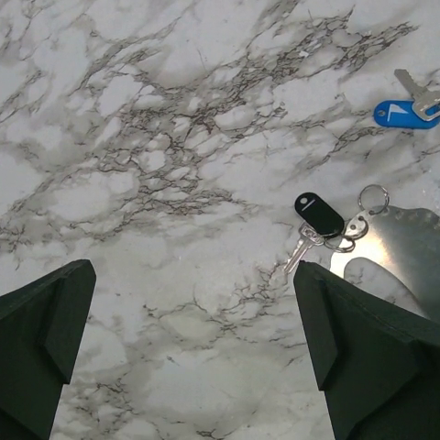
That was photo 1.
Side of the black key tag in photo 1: right.
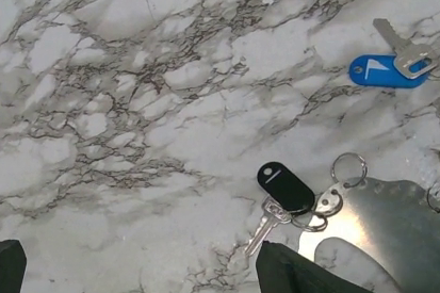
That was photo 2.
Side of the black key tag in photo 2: right.
